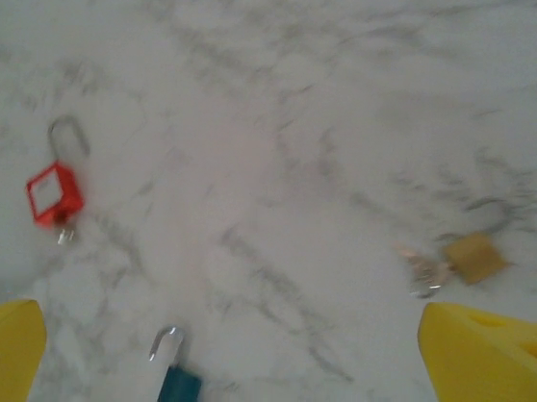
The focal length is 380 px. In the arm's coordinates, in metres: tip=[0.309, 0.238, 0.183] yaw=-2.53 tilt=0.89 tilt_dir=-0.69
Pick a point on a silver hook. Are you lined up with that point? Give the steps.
Silver hook: at (172, 330)
Where the gripper would land if it went straight down: (313, 333)
Offset right in the picture: about -0.098 m
Offset up in the picture: about 0.001 m
Picture right, in the arm's axes = (cos(yaw), sin(yaw)) = (cos(-2.53), sin(-2.53)) = (-0.819, -0.574)
Picture up, in the arm's axes = (-sin(yaw), cos(yaw)) = (0.574, -0.819)
Move = offset right * picture right + offset up * picture up = -0.098 * (-0.819, -0.574) + 0.001 * (0.574, -0.819) = (0.081, 0.055) m
Goal = tip + move = (0.309, 0.238) + (0.081, 0.055) = (0.390, 0.293) m
Length of the move = sqrt(0.081^2 + 0.055^2) = 0.098 m
Lined up (within 0.02 m)? 0.098 >= 0.02, so no
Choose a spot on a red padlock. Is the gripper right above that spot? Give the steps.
Red padlock: at (54, 194)
Where the gripper would land if it went straight down: (313, 333)
Offset right in the picture: about -0.206 m
Offset up in the picture: about 0.107 m
Picture right, in the arm's axes = (cos(yaw), sin(yaw)) = (cos(-2.53), sin(-2.53)) = (-0.819, -0.574)
Picture up, in the arm's axes = (-sin(yaw), cos(yaw)) = (0.574, -0.819)
Move = offset right * picture right + offset up * picture up = -0.206 * (-0.819, -0.574) + 0.107 * (0.574, -0.819) = (0.230, 0.031) m
Goal = tip + move = (0.309, 0.238) + (0.230, 0.031) = (0.539, 0.269) m
Length of the move = sqrt(0.230^2 + 0.031^2) = 0.232 m
Lined up (within 0.02 m)? 0.232 >= 0.02, so no
